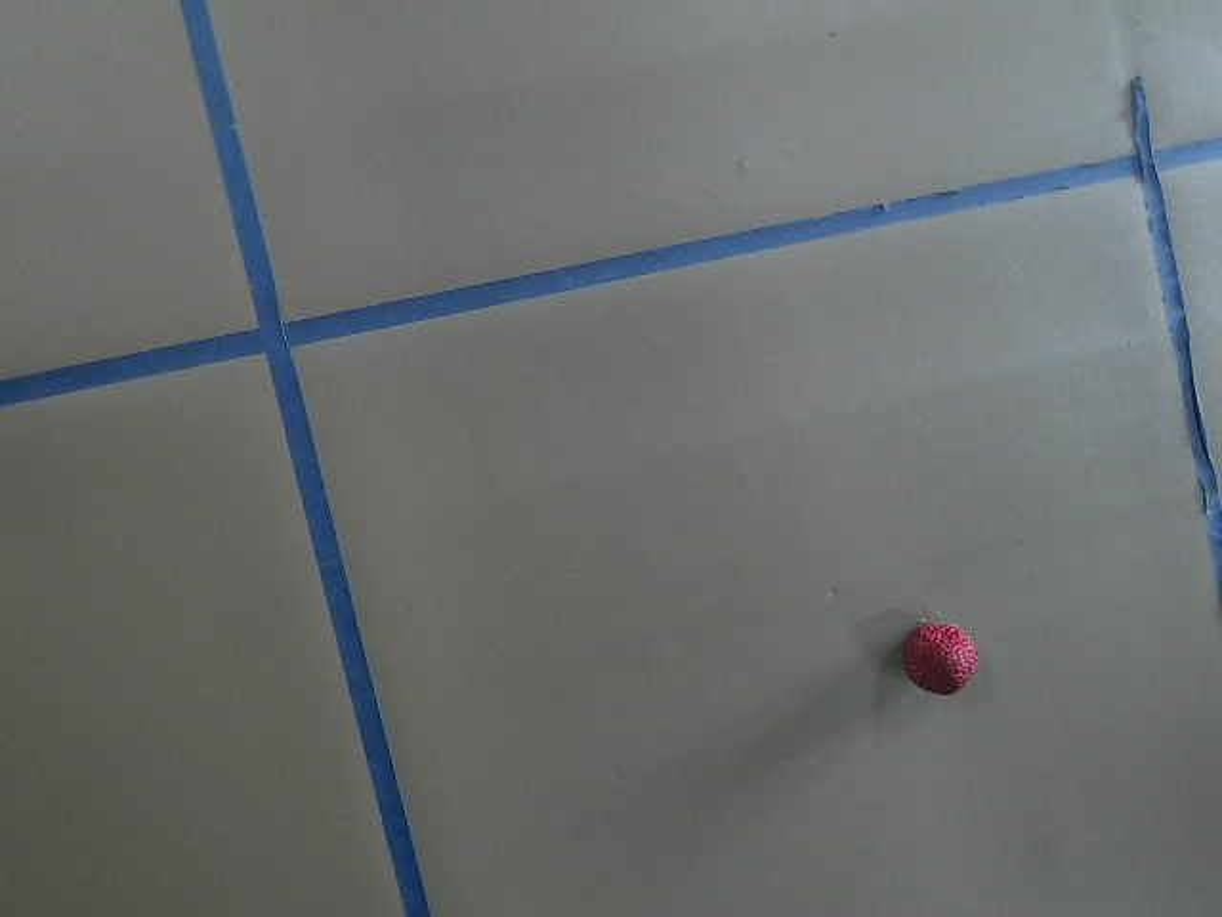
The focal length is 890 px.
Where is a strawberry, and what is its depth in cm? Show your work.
Position in the image: (940, 650)
Edges: (932, 690), (948, 623)
Apparent size = sqrt((948 - 932)**2 + (690 - 623)**2) = 69 px
True size ~ 2.9 cm
Distance from the camera = focal length * true size / apparent size = 890 * 2.9 / 69 = 37.4 cm
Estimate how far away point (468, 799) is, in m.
0.37
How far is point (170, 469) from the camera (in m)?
0.35
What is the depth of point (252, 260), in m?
0.35
